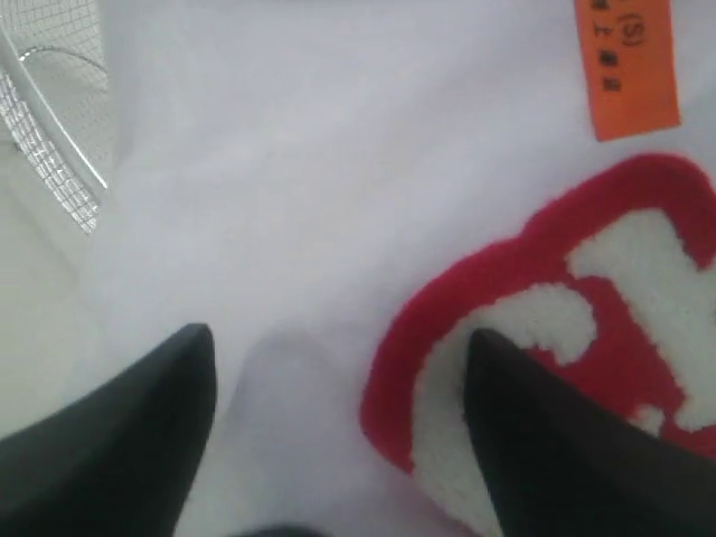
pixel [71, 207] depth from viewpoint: 11.6 in
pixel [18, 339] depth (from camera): 9.8 in
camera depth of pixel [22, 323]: 10.0 in
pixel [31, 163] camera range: 11.4 in
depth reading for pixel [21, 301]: 10.1 in
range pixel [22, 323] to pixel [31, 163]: 3.4 in
